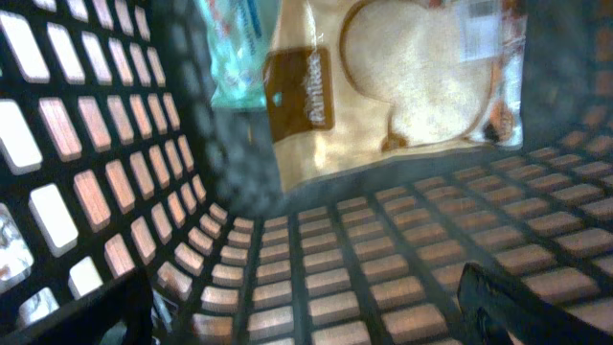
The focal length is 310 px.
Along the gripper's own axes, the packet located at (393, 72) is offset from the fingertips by 70 mm to the right, 35 mm up and 192 mm forward.
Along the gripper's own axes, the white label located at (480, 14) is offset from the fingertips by 139 mm to the right, 78 mm up and 207 mm forward.
